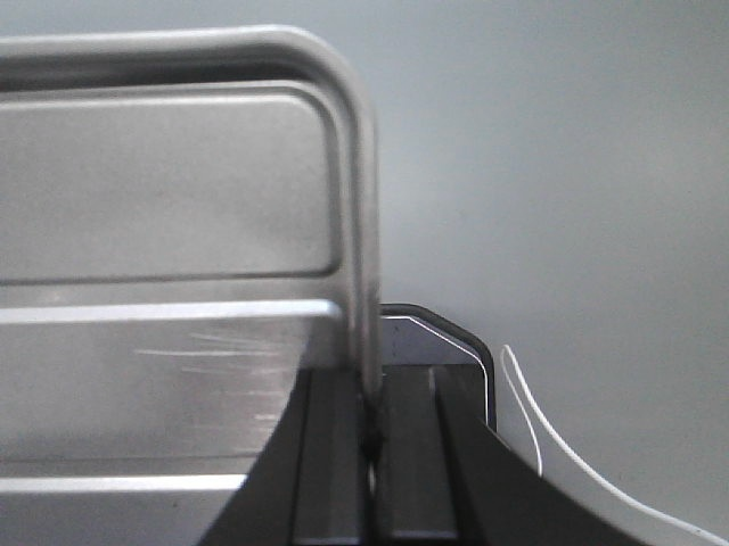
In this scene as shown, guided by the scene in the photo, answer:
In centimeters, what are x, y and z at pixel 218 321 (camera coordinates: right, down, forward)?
(-3.3, 1.5, 12.9)

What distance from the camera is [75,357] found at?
0.131 metres

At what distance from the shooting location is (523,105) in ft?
3.337

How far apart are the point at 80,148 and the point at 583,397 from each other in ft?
3.311

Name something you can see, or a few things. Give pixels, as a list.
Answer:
- thin white cable [566, 448]

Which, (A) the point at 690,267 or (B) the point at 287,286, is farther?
(A) the point at 690,267

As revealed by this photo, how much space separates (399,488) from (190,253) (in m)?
0.070

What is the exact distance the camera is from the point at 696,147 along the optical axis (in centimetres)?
105.8

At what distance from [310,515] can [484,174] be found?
922mm

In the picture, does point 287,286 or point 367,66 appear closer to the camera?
point 287,286

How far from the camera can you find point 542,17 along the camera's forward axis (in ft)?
3.471

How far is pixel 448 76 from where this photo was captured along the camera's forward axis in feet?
3.363

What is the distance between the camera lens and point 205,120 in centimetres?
12.2

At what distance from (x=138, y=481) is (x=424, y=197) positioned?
2.799 feet

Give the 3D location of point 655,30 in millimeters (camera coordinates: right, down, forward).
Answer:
(557, -427, 1083)

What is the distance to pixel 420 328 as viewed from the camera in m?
0.810

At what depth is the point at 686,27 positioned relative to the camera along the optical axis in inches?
43.06
